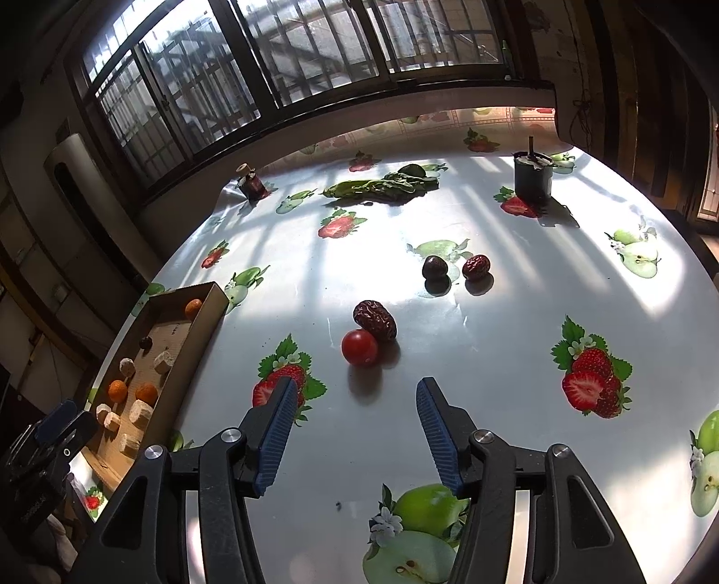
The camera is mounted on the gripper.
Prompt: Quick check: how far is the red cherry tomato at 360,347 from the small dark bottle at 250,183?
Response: 595 millimetres.

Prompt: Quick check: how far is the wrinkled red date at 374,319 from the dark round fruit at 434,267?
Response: 82 millimetres.

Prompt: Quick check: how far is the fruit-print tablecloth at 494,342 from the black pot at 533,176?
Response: 247 millimetres.

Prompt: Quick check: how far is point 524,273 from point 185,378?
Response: 384 millimetres.

